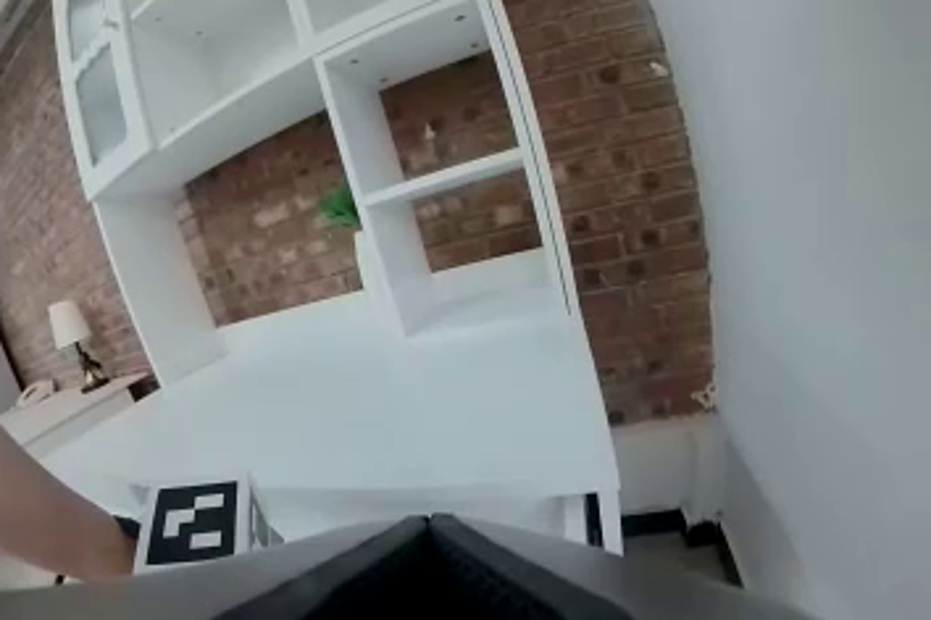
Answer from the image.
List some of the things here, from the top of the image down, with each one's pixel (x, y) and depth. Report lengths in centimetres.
1. green plant: [337, 206]; 78.5 cm
2. white table lamp: [69, 327]; 129.5 cm

